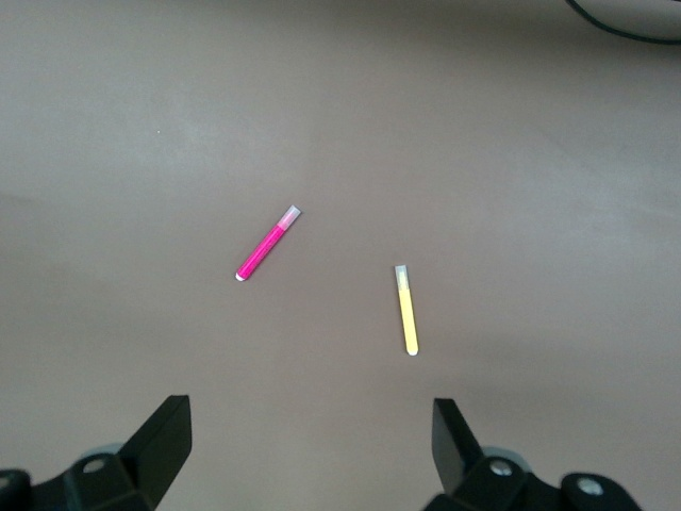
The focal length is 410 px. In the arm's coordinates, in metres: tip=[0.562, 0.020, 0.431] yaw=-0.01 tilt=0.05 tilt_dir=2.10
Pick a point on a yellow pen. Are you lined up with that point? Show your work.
Yellow pen: pixel (405, 309)
Spot straight below the gripper: (341, 277)
Offset right in the image ≈ 0.093 m
Offset up in the image ≈ -0.047 m
Image right, in the arm's axes = (cos(yaw), sin(yaw)) = (cos(-0.01), sin(-0.01)) = (1.000, -0.010)
Image up, in the arm's axes = (-sin(yaw), cos(yaw)) = (0.010, 1.000)
Move = offset right × image right + offset up × image up = 0.093 × (1.000, -0.010) + (-0.047) × (0.010, 1.000) = (0.093, -0.048) m
Goal = tip + move = (0.562, 0.020) + (0.093, -0.048) = (0.655, -0.028) m
Distance to move = √(0.093² + (-0.048)²) = 0.105 m
Lined up (within 0.02 m)? 0.105 ≥ 0.02, so no
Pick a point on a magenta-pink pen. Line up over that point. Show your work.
Magenta-pink pen: pixel (266, 244)
Spot straight below the gripper: (341, 277)
Offset right in the image ≈ -0.106 m
Offset up in the image ≈ 0.050 m
Image right, in the arm's axes = (cos(yaw), sin(yaw)) = (cos(-0.01), sin(-0.01)) = (1.000, -0.010)
Image up, in the arm's axes = (-sin(yaw), cos(yaw)) = (0.010, 1.000)
Move = offset right × image right + offset up × image up = -0.106 × (1.000, -0.010) + 0.050 × (0.010, 1.000) = (-0.105, 0.051) m
Goal = tip + move = (0.562, 0.020) + (-0.105, 0.051) = (0.457, 0.071) m
Distance to move = √((-0.105)² + 0.051²) = 0.117 m
Lined up before the move (within 0.02 m)? 0.117 ≥ 0.02, so no
